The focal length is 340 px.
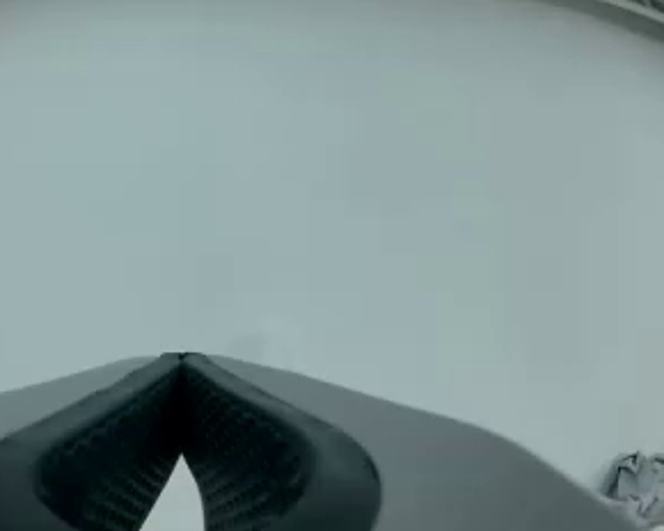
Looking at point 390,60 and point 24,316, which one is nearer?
point 24,316

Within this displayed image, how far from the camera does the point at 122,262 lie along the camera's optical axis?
0.716 m

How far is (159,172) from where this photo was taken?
77.0cm

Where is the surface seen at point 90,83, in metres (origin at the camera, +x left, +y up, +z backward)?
(0.696, 0.536, -0.757)

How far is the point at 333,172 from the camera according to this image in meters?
0.878

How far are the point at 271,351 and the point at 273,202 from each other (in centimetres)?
34.5

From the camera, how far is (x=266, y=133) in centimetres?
85.6

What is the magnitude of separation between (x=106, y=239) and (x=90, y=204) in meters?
0.108

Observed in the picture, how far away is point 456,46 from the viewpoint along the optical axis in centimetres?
107.2

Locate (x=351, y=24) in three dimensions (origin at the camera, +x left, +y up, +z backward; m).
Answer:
(-0.116, 0.768, -0.999)

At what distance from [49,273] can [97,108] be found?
19.64 inches

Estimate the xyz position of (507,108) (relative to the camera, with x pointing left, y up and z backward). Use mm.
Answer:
(-582, 455, -1059)

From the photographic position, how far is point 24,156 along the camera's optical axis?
67.4cm

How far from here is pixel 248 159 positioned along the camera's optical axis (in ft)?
2.729

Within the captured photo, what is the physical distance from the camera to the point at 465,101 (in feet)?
3.362

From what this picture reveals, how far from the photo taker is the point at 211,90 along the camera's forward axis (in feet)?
2.765

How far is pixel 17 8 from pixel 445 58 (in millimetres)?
1658

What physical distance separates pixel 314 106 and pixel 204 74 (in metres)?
0.337

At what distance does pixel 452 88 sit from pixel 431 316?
2.218 feet

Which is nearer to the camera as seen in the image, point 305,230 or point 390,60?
point 305,230

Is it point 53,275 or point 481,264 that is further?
point 481,264
